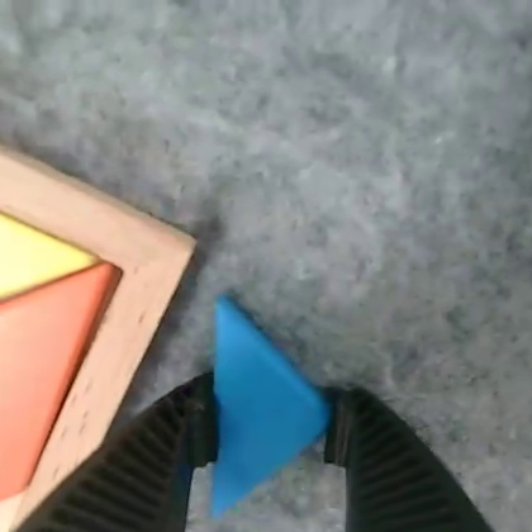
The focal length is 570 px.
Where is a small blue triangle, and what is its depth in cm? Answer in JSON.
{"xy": [255, 405], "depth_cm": 11.5}
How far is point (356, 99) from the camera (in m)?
0.107
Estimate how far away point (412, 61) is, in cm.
10.6
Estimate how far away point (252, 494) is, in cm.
12.9
